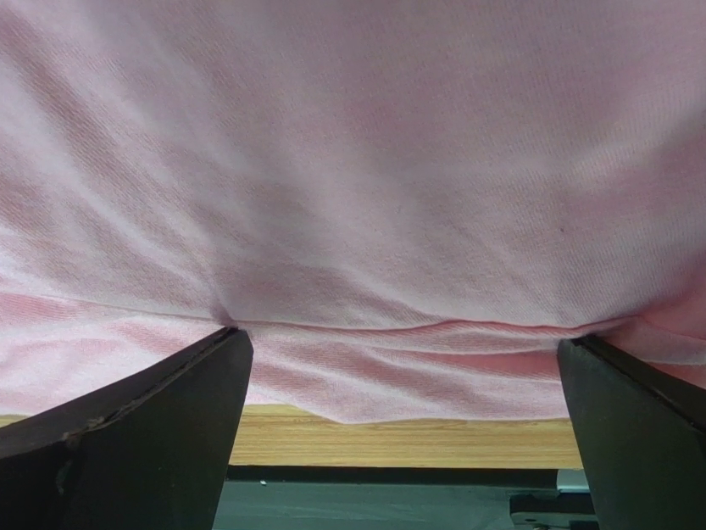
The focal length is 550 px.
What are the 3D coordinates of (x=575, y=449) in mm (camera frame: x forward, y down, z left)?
(214, 76, -91)

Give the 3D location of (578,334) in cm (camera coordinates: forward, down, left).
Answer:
(13.0, 1.7, -5.6)

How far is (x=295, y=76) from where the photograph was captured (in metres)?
0.091

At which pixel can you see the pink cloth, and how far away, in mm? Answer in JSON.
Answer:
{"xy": [378, 201], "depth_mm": 110}

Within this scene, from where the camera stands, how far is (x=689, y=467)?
0.249ft

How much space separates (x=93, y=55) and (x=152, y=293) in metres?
0.063

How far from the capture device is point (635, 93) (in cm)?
8.2

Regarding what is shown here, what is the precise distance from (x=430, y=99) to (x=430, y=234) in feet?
0.105

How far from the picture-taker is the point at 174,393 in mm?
107

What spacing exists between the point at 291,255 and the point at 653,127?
78 mm

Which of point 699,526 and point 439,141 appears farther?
point 439,141

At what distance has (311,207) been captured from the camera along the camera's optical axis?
0.114 meters

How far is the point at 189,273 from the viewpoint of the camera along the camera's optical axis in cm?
13.6

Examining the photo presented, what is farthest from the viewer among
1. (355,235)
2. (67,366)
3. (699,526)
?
(67,366)

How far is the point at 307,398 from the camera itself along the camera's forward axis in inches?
6.95

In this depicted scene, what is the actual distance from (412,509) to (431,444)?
0.105m

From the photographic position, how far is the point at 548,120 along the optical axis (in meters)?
0.089

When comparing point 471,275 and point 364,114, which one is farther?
point 471,275
